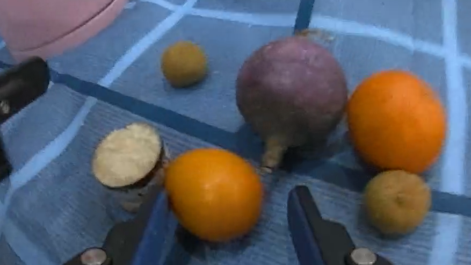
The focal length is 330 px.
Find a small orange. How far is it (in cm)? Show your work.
Pixel: (215, 191)
Opposite edges: (213, 149), (213, 241)
Span in the image = 241 - 149 = 92 px
Real span ≈ 3.4 cm
Depth = focal length * real span / span in the image = 330 * 3.4 / 92 = 12.2 cm
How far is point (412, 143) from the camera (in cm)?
11.2
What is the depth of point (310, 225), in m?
0.089
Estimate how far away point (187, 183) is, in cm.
11.5
